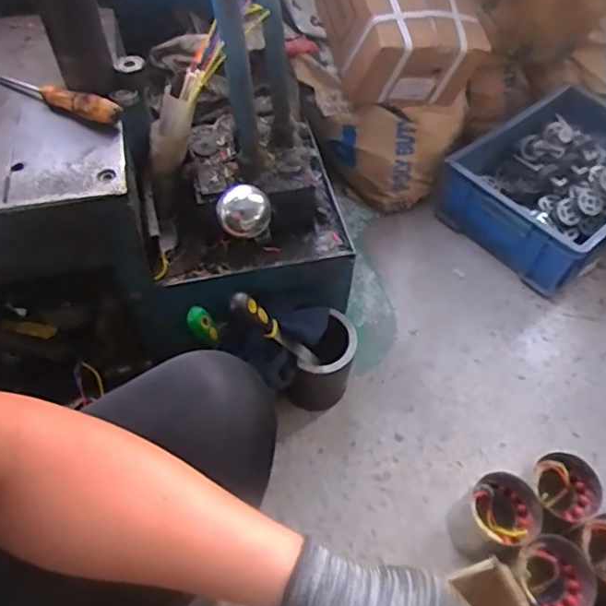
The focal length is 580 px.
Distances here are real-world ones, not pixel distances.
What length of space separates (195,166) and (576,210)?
0.730 m

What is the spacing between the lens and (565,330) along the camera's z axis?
1034 millimetres

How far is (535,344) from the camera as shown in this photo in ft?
3.317

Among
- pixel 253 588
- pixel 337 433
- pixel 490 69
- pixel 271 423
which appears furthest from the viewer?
pixel 490 69

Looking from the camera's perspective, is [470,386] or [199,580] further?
[470,386]

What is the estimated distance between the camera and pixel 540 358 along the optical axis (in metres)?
0.995

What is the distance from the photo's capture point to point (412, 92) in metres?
1.033

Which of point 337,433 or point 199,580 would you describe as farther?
point 337,433

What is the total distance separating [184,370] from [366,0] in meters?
0.816

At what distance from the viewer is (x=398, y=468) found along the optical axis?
915 millimetres

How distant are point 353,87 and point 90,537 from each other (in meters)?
0.849

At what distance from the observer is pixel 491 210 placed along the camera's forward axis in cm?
105.6

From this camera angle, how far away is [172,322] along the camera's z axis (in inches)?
31.14

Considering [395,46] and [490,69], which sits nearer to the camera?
[395,46]

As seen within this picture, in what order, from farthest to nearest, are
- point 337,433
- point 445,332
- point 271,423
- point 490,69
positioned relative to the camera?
point 490,69 > point 445,332 > point 337,433 > point 271,423

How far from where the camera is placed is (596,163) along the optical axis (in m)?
1.140

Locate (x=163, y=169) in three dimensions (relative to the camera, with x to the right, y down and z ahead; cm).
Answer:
(-18.4, -17.6, 75.0)

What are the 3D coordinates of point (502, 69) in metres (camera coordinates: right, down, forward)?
(0.401, -0.471, 1.155)

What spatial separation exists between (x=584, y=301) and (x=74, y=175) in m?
0.897

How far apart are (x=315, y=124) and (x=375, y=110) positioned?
12.2 centimetres

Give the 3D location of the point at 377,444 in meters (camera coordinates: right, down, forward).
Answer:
(0.119, 0.224, 0.927)

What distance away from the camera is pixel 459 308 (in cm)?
105.4

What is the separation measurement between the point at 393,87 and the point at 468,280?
0.378 meters
